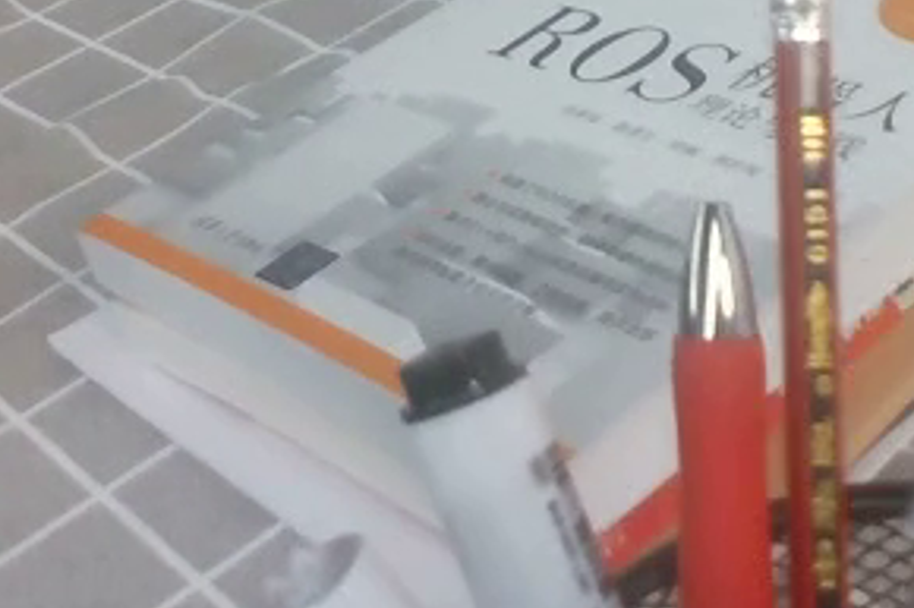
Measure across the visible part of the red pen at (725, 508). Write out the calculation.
True size ≈ 1.1 cm
Endpoints: (680, 510), (765, 507)
Size in pixels = √((765 − 680)² + (510 − 507)²) = 85 px
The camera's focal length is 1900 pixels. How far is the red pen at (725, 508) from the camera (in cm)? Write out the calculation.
Distance from the camera = focal length × true size / size in pixels = 1900 × 1.1 / 85 = 24.6 cm
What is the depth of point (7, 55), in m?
0.675
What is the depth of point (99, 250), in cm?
46.6
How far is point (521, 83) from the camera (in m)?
0.476
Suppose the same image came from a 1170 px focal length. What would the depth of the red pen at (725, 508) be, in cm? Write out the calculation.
Distance from the camera = focal length × true size / size in pixels = 1170 × 1.1 / 85 = 15.1 cm
